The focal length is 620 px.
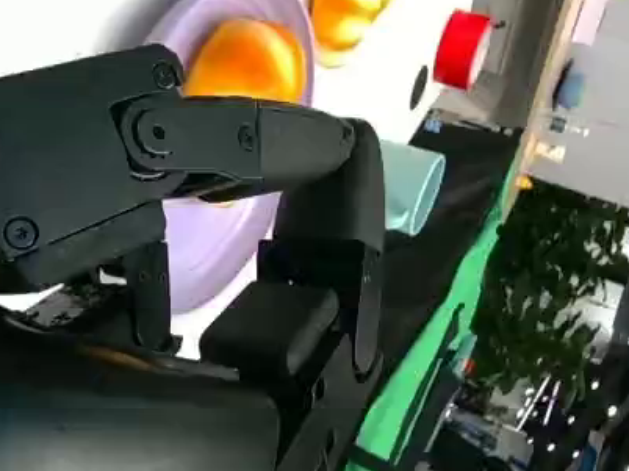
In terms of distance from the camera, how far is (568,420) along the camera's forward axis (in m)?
5.297

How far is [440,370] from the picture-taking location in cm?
139.7

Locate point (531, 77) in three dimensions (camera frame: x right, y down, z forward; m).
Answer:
(0.717, -0.525, 2.085)

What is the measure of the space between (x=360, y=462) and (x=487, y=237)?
20.04 inches

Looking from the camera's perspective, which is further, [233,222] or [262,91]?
[233,222]

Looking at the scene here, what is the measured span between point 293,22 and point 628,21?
79.89 inches

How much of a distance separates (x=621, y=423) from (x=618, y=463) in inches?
13.96

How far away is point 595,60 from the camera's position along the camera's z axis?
215.6 cm

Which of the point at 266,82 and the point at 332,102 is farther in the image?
the point at 332,102

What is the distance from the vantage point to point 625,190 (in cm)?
248.6

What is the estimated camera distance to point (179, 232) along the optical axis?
0.366 metres

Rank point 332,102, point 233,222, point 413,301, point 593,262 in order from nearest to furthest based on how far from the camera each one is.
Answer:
point 233,222, point 332,102, point 413,301, point 593,262

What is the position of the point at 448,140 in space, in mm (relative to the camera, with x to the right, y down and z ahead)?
(244, -175, 1147)

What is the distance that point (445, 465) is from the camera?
126.49 inches

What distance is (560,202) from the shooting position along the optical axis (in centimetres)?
390.8

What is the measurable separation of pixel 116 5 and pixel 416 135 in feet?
3.067

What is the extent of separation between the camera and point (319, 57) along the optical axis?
0.448m

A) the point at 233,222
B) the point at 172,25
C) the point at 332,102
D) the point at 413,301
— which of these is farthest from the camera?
the point at 413,301

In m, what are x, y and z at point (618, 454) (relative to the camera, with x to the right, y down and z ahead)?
(2.581, 1.866, 5.197)

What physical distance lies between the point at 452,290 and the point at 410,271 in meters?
0.096

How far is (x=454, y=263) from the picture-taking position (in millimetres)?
1042

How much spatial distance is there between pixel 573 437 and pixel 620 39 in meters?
4.216
